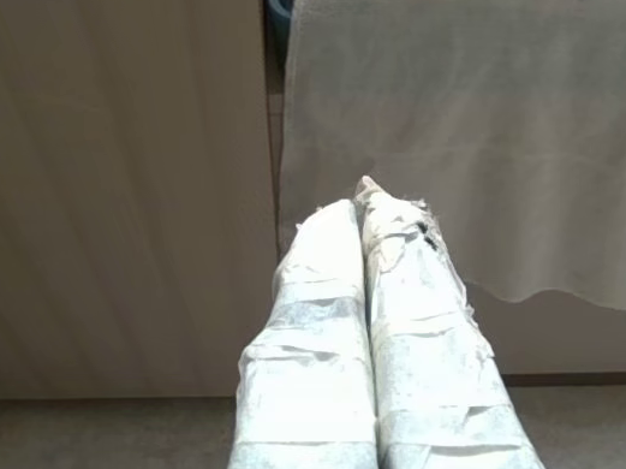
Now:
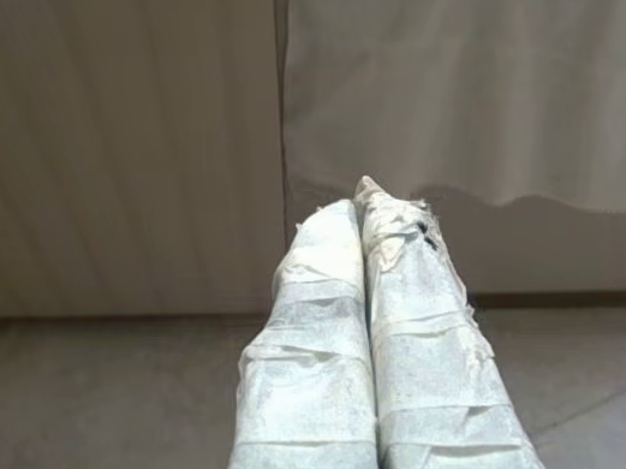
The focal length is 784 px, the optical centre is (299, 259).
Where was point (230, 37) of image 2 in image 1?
[217, 149]
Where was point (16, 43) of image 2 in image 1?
out of view
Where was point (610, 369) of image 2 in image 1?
out of view
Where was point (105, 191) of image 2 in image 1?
[85, 290]
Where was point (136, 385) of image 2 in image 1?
out of view
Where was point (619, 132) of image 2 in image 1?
out of view
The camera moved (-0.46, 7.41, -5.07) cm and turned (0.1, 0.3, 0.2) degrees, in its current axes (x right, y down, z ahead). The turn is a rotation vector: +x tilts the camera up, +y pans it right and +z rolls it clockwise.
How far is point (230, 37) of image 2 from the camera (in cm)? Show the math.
In image 1: (217, 149)
Lens distortion: small
With the camera's turn undone = (217, 149) rotated by (-0.1, -0.3, -0.2) degrees = (212, 151)
Parallax in y = 151 - 37 = 114 px
Pixels from centre = 151 - 259 = -108 px
Depth = (focal length * move down - pixels from centre * move ahead) / parallax = (784 * 7.41 - (-108) * (-5.07)) / 114 = (5809.44 - 547.56) / 114 = 5261.88 / 114 = 46.2 cm
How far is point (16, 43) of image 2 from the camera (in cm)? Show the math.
In image 1: out of view, so can't triangulate
Estimated depth ~ 46.4 cm
